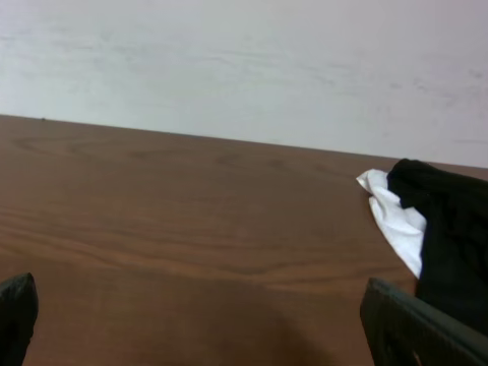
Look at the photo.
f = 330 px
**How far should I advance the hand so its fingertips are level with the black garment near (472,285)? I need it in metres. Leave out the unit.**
0.182

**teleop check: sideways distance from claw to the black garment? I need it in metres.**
right: 0.269

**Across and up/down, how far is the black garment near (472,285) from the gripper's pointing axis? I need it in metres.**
right: 0.269 and down: 0.156

